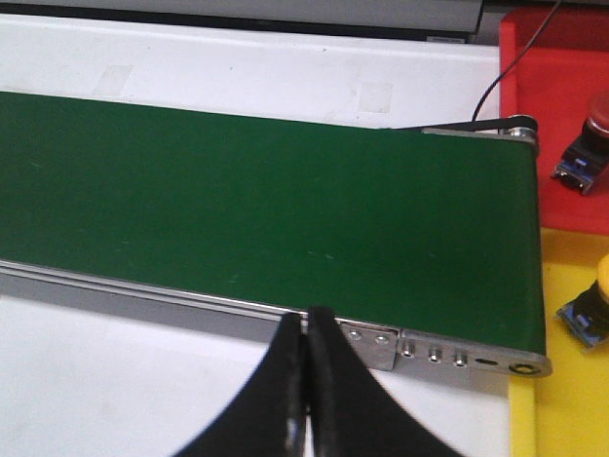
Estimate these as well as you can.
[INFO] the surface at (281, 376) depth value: 0.083 m
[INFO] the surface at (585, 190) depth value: 0.371 m
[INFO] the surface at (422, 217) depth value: 0.303 m
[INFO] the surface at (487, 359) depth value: 0.261 m
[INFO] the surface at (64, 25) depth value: 0.561 m
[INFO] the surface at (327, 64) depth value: 0.490 m
